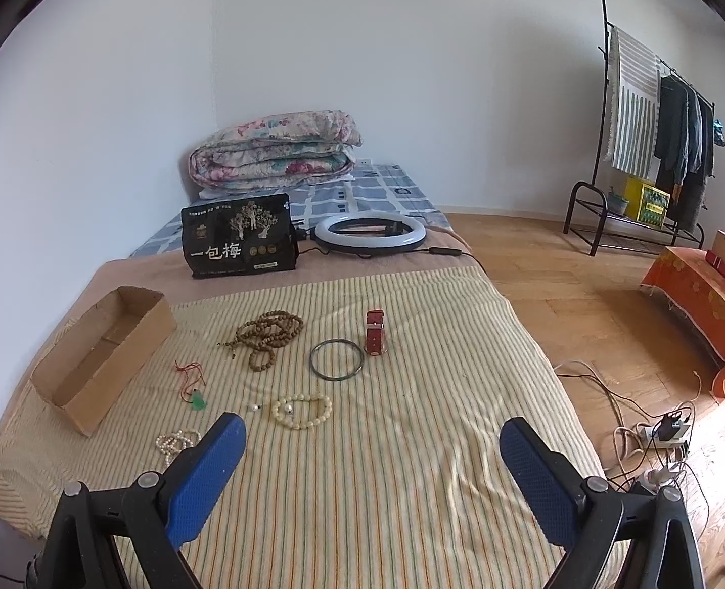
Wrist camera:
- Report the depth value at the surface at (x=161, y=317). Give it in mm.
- ~416 millimeters
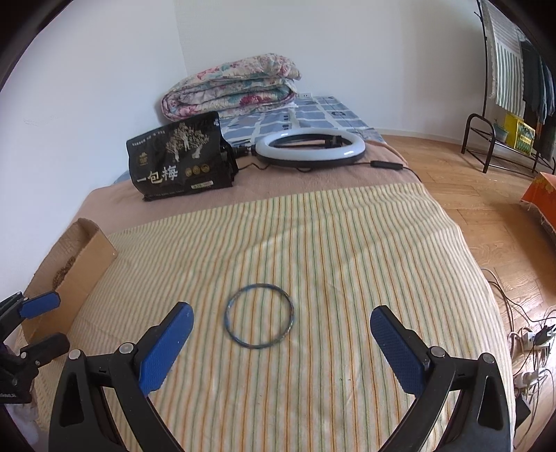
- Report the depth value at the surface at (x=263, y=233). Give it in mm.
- ~279 millimeters
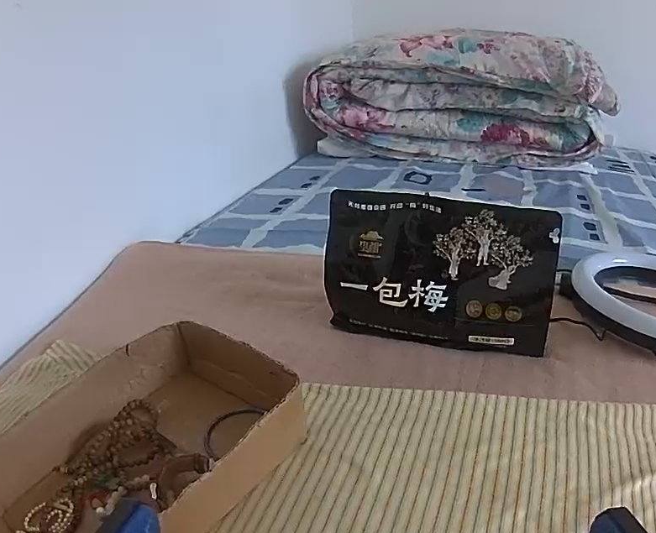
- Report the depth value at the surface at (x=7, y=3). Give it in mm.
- ~501 millimeters
